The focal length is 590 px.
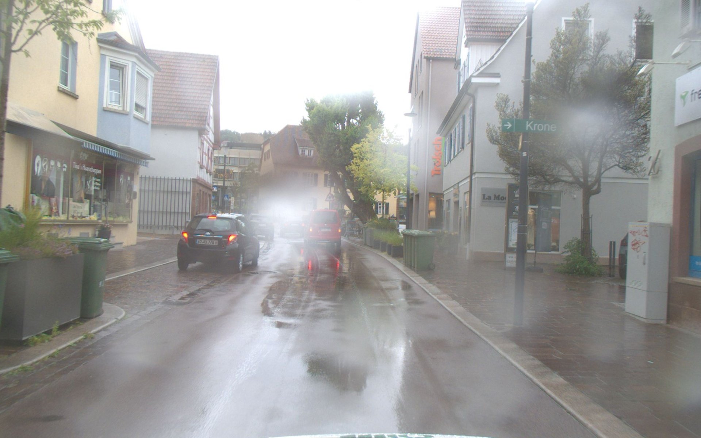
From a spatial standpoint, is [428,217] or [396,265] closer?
[396,265]

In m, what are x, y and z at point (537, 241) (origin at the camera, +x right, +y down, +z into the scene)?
(5.65, 0.77, 18.34)

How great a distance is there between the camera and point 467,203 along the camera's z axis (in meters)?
24.7

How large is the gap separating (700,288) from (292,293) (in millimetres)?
6874

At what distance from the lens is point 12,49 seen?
7220 millimetres

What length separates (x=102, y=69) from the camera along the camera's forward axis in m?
18.6

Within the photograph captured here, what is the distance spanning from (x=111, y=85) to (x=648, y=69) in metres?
16.1

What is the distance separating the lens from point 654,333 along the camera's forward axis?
7931mm

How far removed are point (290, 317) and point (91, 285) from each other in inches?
113

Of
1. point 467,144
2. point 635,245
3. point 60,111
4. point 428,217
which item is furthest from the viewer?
point 428,217

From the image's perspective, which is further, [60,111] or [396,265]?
[396,265]

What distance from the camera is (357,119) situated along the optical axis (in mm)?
43202

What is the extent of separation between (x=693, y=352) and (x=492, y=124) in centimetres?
1380

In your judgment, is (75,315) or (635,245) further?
(635,245)

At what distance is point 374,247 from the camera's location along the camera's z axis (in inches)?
1132

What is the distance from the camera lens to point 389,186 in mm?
29767

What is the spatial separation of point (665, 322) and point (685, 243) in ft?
3.86

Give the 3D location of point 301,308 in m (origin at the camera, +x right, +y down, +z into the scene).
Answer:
(-0.92, 1.47, 9.76)

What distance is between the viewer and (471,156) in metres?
22.6

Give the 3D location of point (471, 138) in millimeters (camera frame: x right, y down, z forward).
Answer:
(4519, -2884, 23031)

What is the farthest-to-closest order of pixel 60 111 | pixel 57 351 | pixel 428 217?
pixel 428 217 → pixel 60 111 → pixel 57 351

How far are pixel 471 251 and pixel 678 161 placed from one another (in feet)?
42.8

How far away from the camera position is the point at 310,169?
76.5 m
